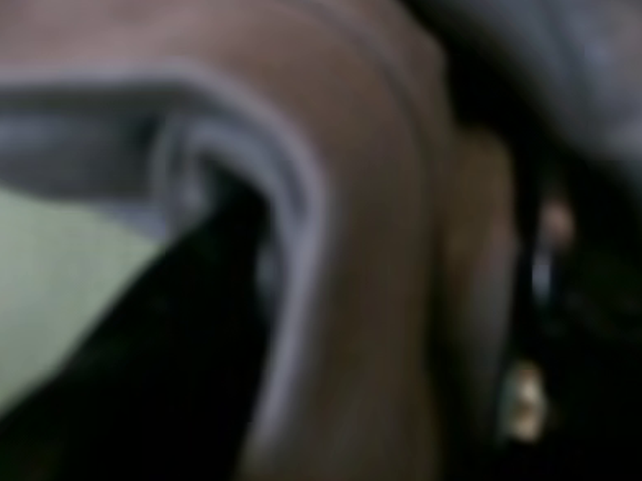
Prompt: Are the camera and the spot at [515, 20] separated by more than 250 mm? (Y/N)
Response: N

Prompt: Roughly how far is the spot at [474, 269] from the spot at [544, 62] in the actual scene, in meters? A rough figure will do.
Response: 0.03 m

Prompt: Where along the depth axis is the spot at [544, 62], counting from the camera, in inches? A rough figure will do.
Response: 4 in

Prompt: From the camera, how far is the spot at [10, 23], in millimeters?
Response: 105 mm

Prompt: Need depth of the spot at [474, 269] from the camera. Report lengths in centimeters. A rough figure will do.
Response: 10 cm

